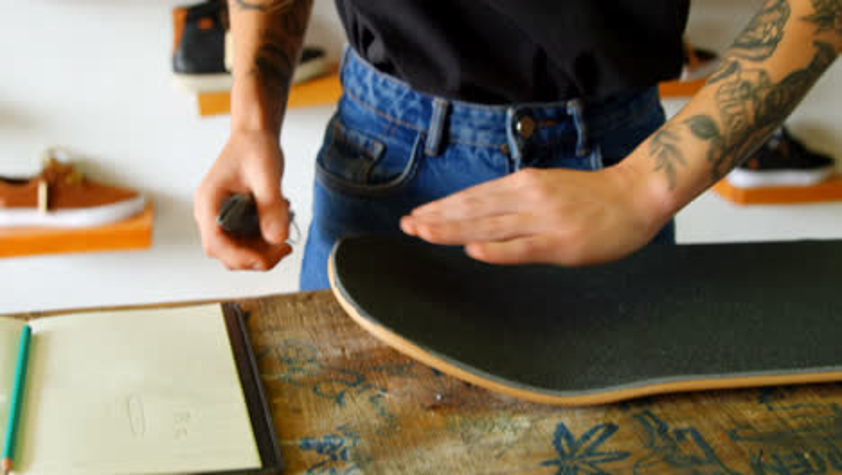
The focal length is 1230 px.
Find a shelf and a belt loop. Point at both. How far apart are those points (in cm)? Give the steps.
Shelf: pixel (297, 96), depth ~ 197.8 cm
Belt loop: pixel (580, 126), depth ~ 121.8 cm
Gap in the image plane ~ 37.6 cm
Depth gap = 197.8 - 121.8 = 76.0 cm
Total distance = sqrt(gap in the image plane**2 + depth gap**2) = sqrt(37.6**2 + 76.0**2) = 84.8 cm
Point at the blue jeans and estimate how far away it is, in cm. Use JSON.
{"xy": [448, 150], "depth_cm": 124.4}
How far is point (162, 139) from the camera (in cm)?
214.8
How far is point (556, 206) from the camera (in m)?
1.043
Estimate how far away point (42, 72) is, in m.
2.047
